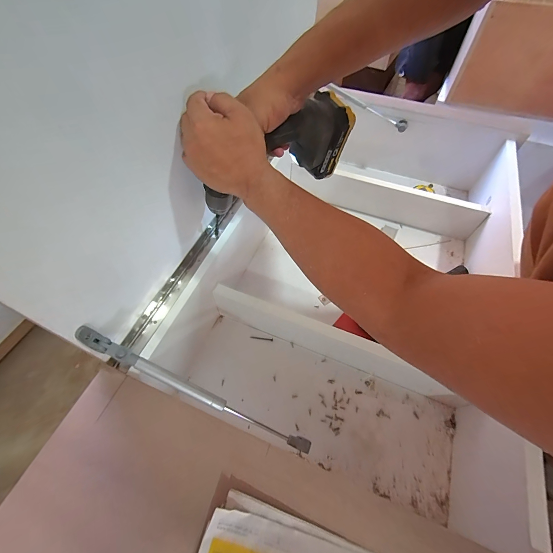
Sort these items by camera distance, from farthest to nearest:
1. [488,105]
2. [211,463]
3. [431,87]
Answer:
[431,87] → [488,105] → [211,463]

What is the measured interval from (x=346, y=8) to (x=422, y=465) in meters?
0.643

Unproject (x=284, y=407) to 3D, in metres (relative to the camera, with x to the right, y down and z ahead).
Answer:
(0.014, 0.238, 0.506)

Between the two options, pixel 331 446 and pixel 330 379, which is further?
pixel 330 379

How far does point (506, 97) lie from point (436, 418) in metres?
1.354

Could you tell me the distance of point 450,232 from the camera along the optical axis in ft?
2.377

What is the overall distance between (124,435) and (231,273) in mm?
343

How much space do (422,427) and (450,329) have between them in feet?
1.355

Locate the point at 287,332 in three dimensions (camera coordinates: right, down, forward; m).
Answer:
(0.022, 0.117, 0.583)

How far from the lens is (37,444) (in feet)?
3.243

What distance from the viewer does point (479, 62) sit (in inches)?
43.01

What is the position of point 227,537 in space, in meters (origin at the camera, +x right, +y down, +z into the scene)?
(-0.047, 0.252, 0.269)

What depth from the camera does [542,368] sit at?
0.437 ft

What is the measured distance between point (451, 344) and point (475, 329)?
18 mm

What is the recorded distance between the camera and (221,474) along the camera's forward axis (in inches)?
12.07

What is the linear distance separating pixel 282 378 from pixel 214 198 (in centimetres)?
35.2

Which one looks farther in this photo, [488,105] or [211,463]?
[488,105]

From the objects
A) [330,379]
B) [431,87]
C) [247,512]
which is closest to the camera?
[247,512]

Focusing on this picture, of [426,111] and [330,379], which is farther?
[426,111]

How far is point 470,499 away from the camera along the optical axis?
39.7 cm

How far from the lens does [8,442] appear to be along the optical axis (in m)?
1.004

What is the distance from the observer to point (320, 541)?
0.274m

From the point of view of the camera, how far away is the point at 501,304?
16.4cm
